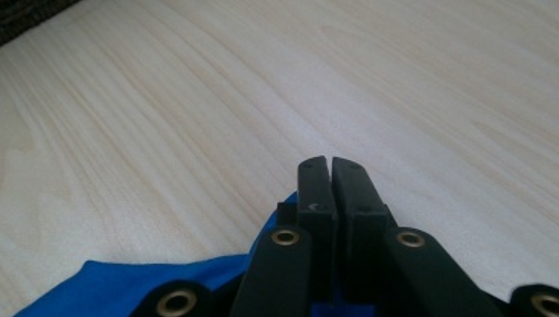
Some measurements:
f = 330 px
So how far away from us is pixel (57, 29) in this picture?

Estimated at 21.3 centimeters.

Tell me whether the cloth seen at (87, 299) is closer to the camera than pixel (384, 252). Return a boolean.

False

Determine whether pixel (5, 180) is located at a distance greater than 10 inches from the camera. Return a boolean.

False

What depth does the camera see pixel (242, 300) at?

It's 5.3 centimeters away.

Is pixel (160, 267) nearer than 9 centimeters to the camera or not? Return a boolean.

False

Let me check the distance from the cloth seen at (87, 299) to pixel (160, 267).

Looks like 2.3 centimeters.

